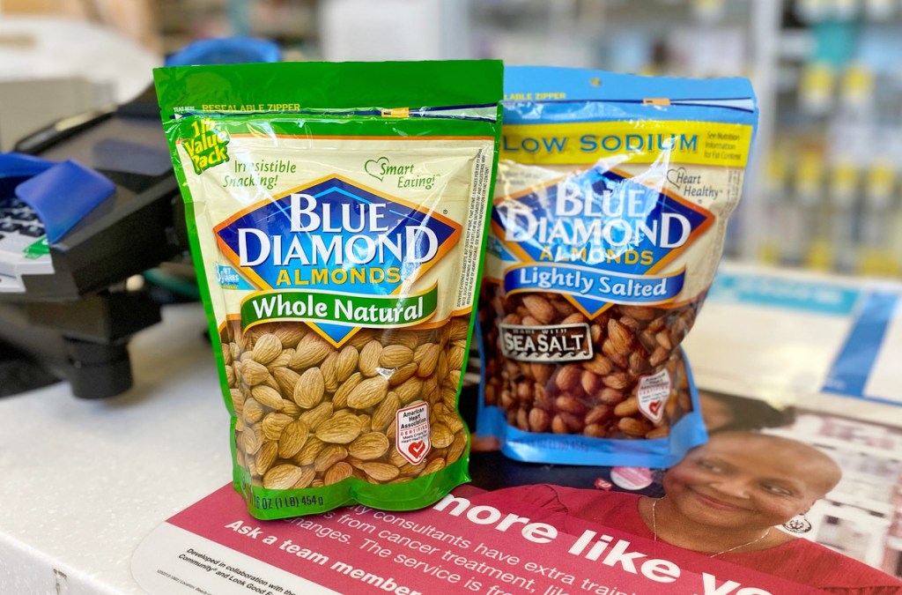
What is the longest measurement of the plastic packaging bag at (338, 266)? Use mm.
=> 248
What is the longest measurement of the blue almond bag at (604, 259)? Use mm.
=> 242
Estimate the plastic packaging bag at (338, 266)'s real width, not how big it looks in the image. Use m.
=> 0.160
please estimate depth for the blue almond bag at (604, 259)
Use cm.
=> 70.5
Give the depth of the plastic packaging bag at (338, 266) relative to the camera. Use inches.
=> 25.6
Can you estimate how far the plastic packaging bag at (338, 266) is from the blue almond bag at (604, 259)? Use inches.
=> 6.6
